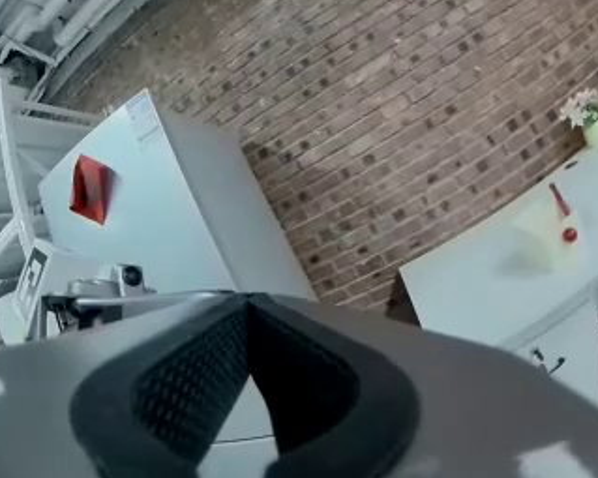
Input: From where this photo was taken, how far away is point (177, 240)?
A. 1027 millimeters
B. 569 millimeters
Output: B
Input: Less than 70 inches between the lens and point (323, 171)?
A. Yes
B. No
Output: A
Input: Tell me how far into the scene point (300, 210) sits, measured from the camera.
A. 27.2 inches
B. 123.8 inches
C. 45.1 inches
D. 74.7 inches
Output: C
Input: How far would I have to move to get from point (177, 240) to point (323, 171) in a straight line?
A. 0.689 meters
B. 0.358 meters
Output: A
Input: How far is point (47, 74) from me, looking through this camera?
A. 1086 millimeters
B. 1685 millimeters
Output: A
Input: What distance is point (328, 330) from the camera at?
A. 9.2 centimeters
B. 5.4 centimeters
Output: A
